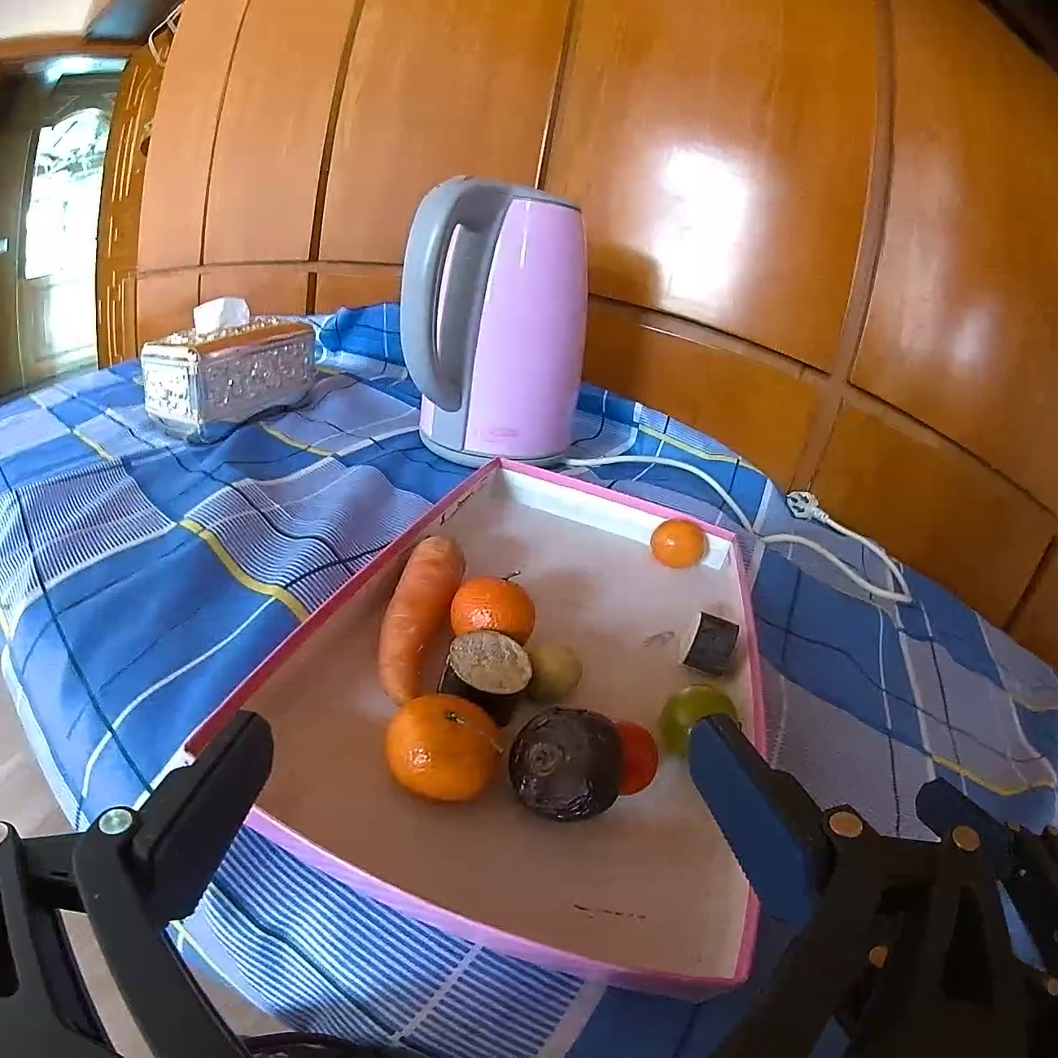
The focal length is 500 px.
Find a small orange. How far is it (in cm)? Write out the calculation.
Position in the image: (679, 542)
Opposite edges: (679, 518), (679, 569)
Size in pixels = 569 - 518 = 51 px
Real size ≈ 3.4 cm
Distance from the camera = focal length * real size / size in pixels = 500 * 3.4 / 51 = 33.3 cm
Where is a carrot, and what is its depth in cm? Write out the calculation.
Position in the image: (417, 618)
Opposite edges: (385, 611), (445, 628)
Size in pixels = sqrt((445 - 385)^2 + (628 - 611)^2) = 62 px
Real size ≈ 2.8 cm
Distance from the camera = focal length * real size / size in pixels = 500 * 2.8 / 62 = 22.6 cm
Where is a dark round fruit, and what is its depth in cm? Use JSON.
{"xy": [564, 762], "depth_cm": 15.3}
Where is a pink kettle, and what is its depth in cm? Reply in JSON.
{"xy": [501, 325], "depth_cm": 35.3}
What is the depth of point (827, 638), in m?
0.292
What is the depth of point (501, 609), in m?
0.214
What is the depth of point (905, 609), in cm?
34.7
